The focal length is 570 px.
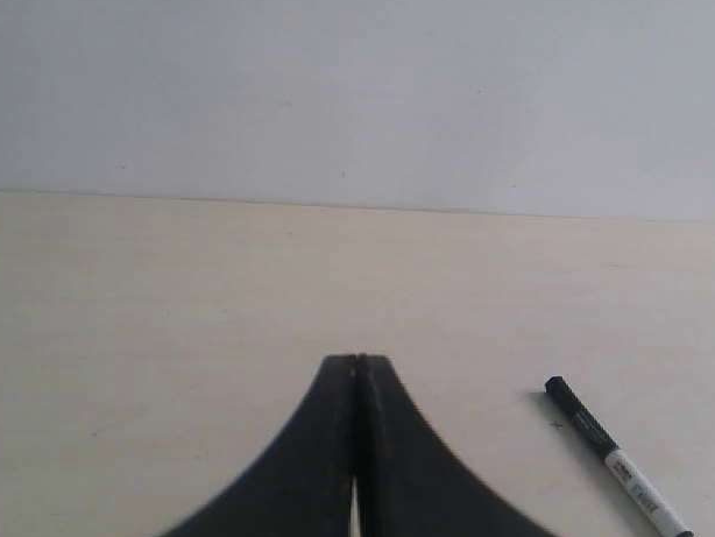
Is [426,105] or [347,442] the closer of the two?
[347,442]

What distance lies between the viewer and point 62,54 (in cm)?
55.4

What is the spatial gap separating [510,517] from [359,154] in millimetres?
630

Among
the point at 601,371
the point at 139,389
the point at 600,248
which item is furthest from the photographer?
the point at 600,248

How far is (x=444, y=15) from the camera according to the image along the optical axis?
1.961 ft

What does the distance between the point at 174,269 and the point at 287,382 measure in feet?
0.601

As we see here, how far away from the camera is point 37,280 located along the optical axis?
19.41 inches

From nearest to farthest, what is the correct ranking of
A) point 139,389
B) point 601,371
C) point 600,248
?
point 139,389 → point 601,371 → point 600,248

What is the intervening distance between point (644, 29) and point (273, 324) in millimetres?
537

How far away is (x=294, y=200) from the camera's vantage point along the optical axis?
69.9 cm

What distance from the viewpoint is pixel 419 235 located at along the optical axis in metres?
0.688

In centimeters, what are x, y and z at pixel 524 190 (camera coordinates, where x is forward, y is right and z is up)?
(75.5, 22.0, 10.3)

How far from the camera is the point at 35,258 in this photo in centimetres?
52.1

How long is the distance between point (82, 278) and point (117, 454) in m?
0.207

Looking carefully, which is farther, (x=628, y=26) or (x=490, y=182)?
(x=490, y=182)

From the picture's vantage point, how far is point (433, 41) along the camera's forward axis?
611 millimetres

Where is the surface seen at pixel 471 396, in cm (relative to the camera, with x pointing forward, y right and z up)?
(44.6, 8.7, -9.8)

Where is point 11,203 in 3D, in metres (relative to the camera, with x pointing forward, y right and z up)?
(0.604, -0.364, 0.069)

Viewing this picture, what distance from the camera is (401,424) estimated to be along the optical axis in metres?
0.089

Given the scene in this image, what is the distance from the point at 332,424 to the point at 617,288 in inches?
24.72

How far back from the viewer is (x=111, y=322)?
45.7 cm

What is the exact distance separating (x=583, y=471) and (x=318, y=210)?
0.426m

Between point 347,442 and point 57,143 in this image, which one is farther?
point 57,143
